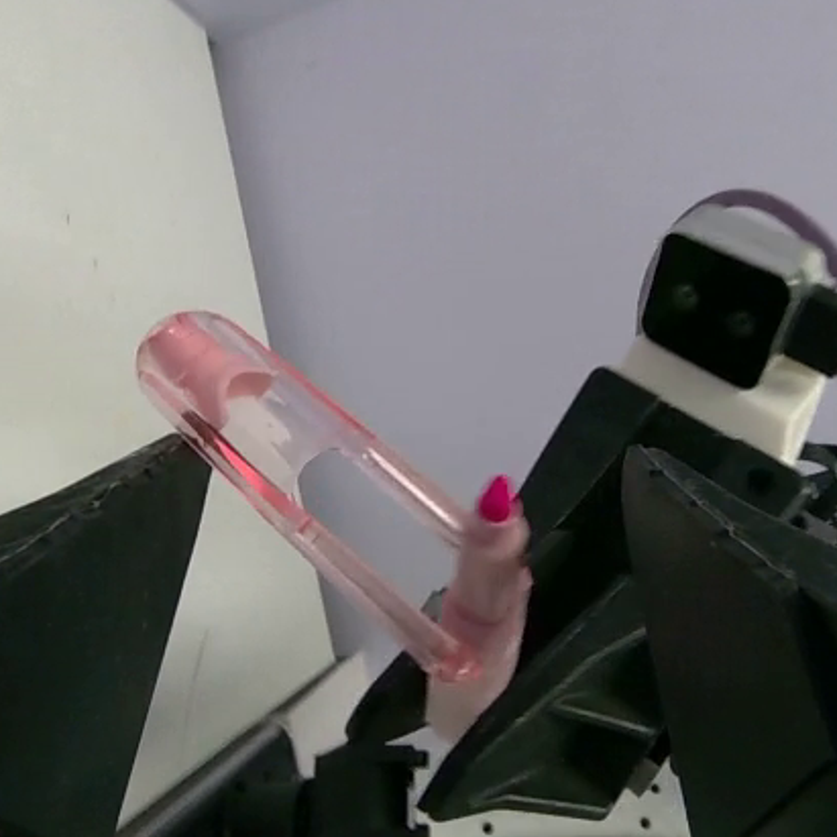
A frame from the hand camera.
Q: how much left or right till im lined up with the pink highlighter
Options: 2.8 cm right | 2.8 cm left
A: 2.8 cm left
